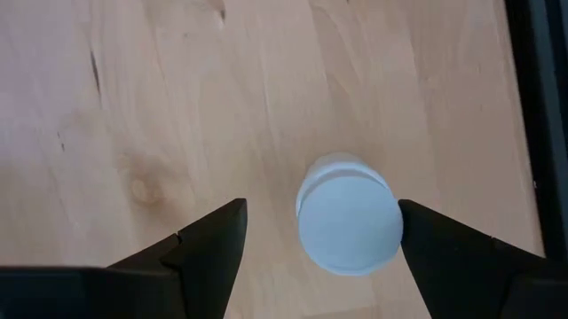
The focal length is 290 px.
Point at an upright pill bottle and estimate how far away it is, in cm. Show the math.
Position in the image: (349, 225)
Edges: (297, 220), (400, 209)
Size in pixels = √((400 − 297)² + (220 − 209)²) = 104 px
Actual size ≈ 3.4 cm
Distance = focal length × actual size / size in pixels = 290 × 3.4 / 104 = 9.5 cm
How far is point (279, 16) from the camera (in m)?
0.159
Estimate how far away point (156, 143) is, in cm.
17.5
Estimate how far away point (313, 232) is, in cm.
9.7
